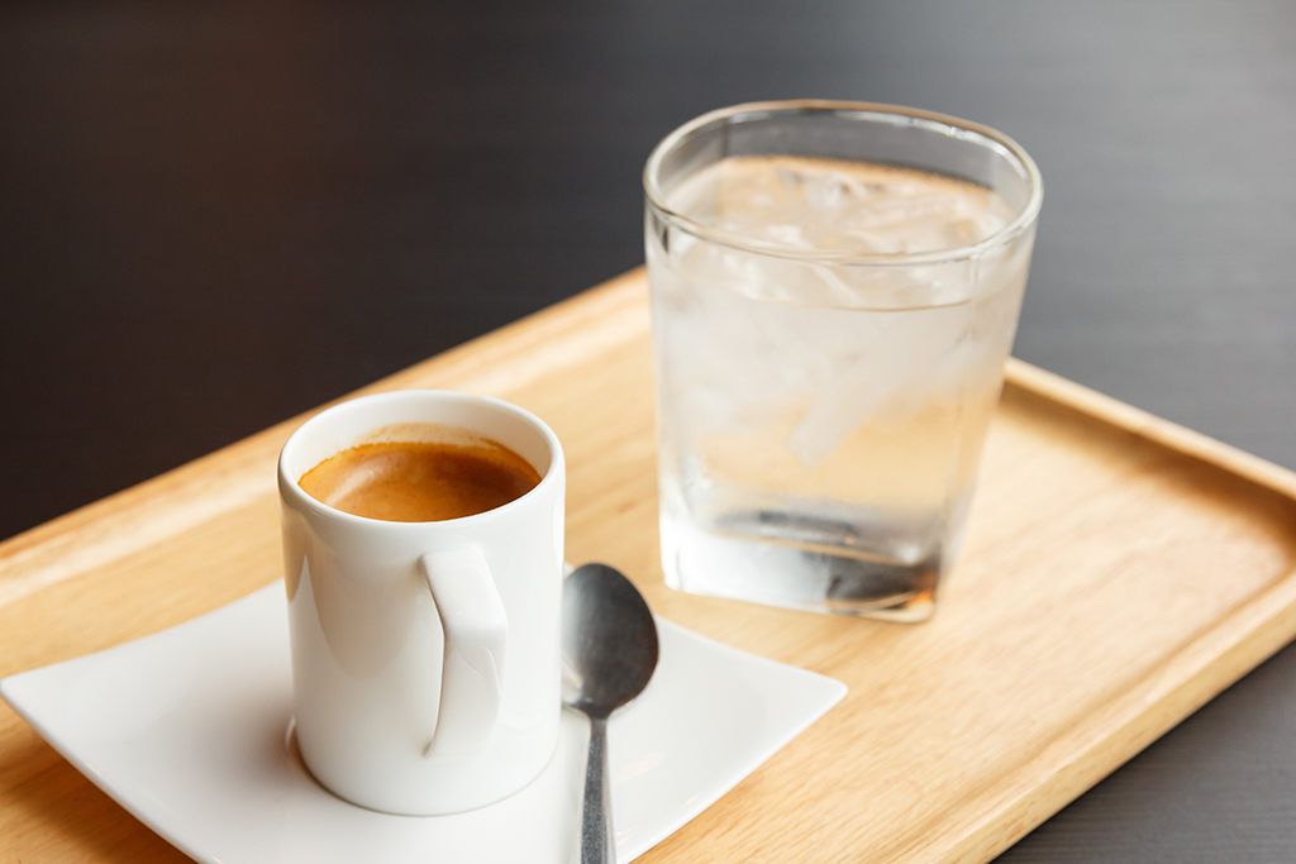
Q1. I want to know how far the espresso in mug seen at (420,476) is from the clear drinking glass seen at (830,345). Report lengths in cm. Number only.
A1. 9.6

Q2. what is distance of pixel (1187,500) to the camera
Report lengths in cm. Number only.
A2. 50.3

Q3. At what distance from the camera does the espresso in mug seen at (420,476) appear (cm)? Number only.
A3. 39.2

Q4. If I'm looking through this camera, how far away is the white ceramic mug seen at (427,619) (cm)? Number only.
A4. 35.8

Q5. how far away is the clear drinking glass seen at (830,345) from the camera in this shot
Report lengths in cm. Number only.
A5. 42.7

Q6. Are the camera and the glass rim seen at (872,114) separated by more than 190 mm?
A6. yes

